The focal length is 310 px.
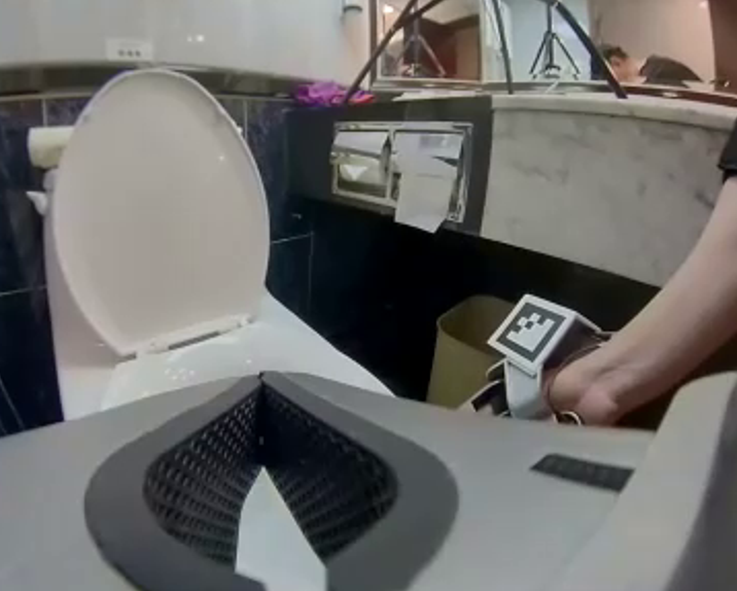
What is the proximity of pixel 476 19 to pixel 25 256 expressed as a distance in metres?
1.442

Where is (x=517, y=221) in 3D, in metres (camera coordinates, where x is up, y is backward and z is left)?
(0.104, -0.485, -0.234)

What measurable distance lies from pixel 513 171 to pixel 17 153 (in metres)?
0.873

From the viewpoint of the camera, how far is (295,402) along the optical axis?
0.090m

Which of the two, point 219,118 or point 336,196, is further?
point 336,196

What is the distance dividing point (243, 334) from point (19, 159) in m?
0.551

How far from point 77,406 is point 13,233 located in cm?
40.2

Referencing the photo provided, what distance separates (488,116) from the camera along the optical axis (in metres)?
0.444

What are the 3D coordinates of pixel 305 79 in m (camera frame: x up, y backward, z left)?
(0.586, -0.712, 0.138)

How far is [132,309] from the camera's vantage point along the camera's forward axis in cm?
38.0

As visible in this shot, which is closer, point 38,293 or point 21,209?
point 21,209

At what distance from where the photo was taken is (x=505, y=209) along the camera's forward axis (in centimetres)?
49.2

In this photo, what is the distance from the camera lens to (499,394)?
311 millimetres

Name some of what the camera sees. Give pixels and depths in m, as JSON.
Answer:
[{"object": "lid", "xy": [151, 209], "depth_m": 0.374}]

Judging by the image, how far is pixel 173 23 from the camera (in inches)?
15.84

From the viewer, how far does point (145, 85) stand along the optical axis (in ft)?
1.030

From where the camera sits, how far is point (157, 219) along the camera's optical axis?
0.385 meters
